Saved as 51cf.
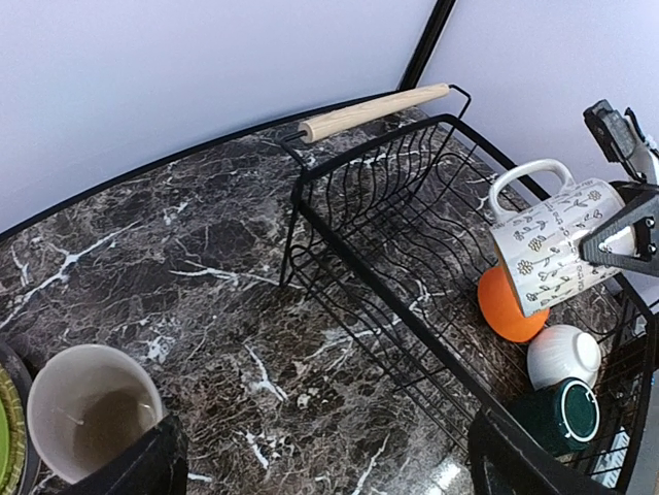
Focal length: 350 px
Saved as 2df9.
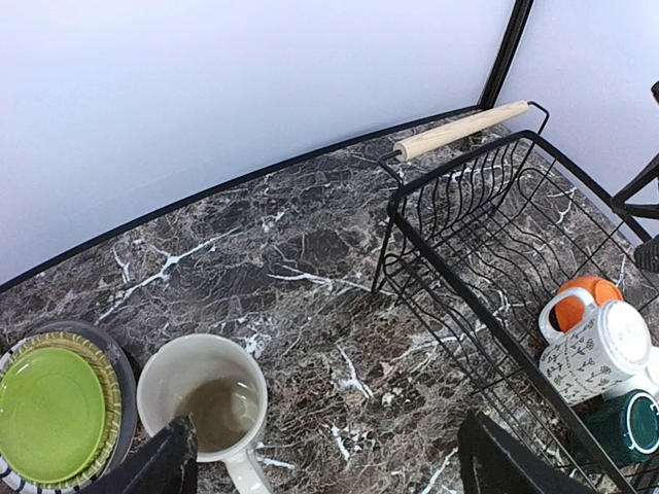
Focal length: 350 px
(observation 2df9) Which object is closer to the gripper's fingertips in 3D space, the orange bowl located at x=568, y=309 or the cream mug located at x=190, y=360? cream mug
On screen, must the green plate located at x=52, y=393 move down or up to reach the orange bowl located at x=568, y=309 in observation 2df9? up
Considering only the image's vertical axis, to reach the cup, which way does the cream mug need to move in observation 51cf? down
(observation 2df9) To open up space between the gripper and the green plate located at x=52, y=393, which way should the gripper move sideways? right
